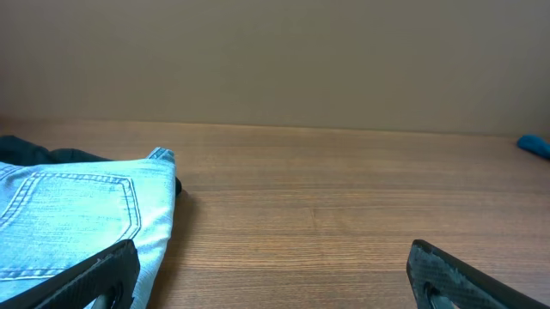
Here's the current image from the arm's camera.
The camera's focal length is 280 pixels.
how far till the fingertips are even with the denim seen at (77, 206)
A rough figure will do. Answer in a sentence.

The denim seen at (77, 206) is 0.16 m ahead.

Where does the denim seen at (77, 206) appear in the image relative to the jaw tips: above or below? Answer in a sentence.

In the image, the denim seen at (77, 206) is above the jaw tips.

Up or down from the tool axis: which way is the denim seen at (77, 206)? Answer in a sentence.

You'd move down.

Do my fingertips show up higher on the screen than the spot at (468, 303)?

Yes.

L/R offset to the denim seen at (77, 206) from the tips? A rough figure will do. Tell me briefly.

About 0.20 m to the left, I think.

